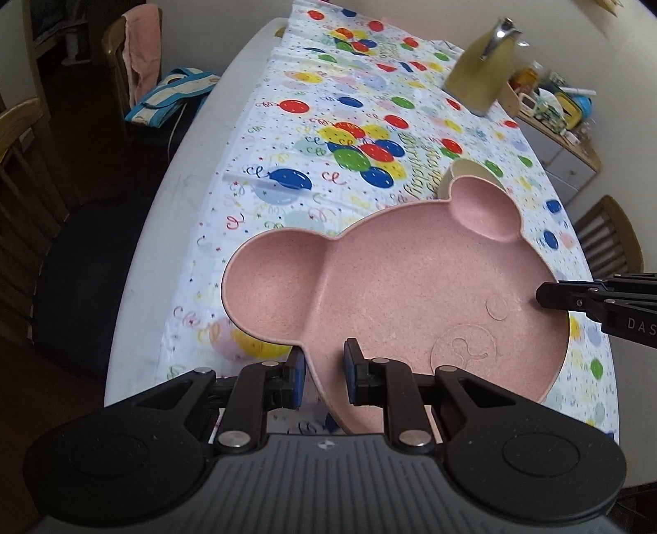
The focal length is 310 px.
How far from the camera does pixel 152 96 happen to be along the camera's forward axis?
0.72 m

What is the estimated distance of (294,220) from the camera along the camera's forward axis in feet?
1.10

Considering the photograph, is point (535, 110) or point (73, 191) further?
point (535, 110)

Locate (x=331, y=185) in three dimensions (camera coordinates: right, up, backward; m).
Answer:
(0.004, 0.101, -0.376)

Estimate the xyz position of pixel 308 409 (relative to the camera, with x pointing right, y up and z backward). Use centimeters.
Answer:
(-1.7, -11.9, -24.0)

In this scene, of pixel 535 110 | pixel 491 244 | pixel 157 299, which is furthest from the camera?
pixel 535 110

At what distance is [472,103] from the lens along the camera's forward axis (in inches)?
25.09

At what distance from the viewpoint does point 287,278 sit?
166 millimetres

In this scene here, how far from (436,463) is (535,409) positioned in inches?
1.31

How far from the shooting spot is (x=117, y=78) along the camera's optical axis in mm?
540

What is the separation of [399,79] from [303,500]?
75.2 centimetres

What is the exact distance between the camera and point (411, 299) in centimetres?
18.7

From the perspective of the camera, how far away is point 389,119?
50.2cm

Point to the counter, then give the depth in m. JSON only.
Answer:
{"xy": [172, 214], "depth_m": 0.297}

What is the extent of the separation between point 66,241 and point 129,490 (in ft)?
2.62

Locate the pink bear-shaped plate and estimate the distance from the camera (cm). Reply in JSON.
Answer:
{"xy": [403, 296], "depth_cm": 18.6}

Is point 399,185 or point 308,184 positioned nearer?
point 308,184

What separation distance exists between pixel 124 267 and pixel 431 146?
0.67 meters

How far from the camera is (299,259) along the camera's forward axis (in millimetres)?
170
